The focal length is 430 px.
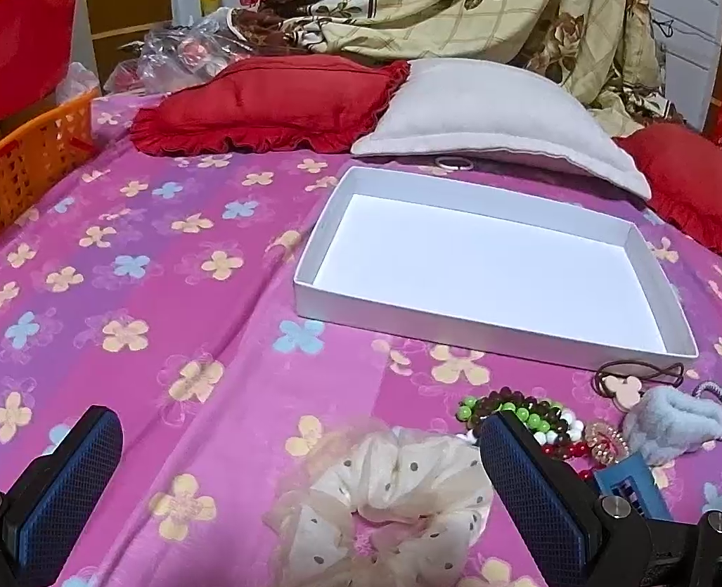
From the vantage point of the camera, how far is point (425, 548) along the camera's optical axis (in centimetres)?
17.7

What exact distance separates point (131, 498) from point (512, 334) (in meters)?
0.267

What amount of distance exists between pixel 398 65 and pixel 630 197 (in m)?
0.417

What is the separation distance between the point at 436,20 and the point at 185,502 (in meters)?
1.080

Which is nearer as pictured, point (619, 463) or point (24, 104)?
point (619, 463)

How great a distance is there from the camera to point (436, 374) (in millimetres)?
295

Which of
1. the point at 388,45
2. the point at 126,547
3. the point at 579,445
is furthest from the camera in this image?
the point at 388,45

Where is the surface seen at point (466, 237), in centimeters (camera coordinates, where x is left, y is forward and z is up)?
(-10.6, 42.2, 5.5)

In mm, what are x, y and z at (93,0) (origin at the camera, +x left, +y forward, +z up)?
(840, 986, 992)

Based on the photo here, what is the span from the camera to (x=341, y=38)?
0.845 meters

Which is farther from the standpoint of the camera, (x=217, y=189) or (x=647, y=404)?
(x=217, y=189)

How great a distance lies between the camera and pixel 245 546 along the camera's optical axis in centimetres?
19.4

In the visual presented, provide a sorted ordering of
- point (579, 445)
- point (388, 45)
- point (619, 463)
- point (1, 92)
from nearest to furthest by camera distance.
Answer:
point (619, 463)
point (579, 445)
point (1, 92)
point (388, 45)

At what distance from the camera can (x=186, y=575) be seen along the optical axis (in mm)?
175

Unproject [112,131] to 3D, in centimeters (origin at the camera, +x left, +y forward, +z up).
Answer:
(40.2, 59.4, 27.3)

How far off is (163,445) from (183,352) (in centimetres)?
7.9

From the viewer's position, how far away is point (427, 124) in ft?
1.733

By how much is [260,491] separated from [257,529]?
0.076ft

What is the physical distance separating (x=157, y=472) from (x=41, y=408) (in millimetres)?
111

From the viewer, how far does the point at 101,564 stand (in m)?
0.168

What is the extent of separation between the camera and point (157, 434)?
23.5 cm

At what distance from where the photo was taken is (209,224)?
419 millimetres

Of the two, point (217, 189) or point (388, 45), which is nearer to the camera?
point (217, 189)
